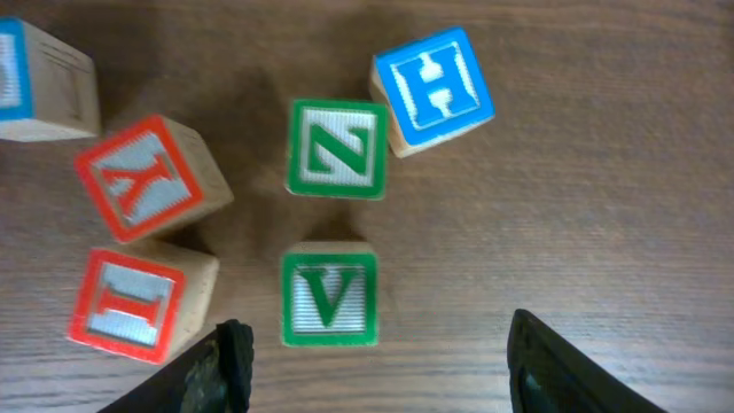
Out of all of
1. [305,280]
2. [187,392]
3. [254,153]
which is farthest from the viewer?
[254,153]

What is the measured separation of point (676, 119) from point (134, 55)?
0.731 feet

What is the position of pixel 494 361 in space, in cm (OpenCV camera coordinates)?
(5.3, 6.4, 15.3)

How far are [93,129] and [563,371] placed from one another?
167 mm

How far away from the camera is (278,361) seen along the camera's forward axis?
0.490 feet

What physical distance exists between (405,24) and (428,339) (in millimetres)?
128

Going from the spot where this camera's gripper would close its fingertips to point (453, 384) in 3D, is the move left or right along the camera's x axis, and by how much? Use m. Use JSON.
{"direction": "right", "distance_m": 0.036}

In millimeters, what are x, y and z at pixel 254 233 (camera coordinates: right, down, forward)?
(-45, 10, 148)

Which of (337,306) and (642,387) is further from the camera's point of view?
(642,387)

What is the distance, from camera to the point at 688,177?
0.156 metres

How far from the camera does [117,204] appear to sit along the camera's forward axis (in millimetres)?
114

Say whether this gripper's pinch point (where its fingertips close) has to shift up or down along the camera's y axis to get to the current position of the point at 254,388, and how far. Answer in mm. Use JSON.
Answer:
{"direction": "down", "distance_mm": 39}

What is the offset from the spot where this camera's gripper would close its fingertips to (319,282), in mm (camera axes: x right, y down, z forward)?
(-14, -10, 23)

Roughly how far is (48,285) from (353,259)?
125mm

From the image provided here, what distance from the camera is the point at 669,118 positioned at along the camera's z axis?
0.155 m

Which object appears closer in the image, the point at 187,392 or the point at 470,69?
the point at 187,392

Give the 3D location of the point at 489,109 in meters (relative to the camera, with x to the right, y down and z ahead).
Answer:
(0.039, -0.031, 0.120)

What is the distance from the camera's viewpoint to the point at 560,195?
15.4 centimetres

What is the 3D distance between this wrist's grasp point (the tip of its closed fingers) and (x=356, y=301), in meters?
0.024

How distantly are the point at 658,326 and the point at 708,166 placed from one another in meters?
0.071

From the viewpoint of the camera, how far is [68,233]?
145mm

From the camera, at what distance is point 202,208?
0.412ft

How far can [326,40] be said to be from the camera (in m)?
0.148

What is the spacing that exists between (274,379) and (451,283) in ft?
0.266

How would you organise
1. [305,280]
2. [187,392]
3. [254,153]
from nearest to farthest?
1. [187,392]
2. [305,280]
3. [254,153]

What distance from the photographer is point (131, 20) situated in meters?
0.145

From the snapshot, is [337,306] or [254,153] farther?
[254,153]
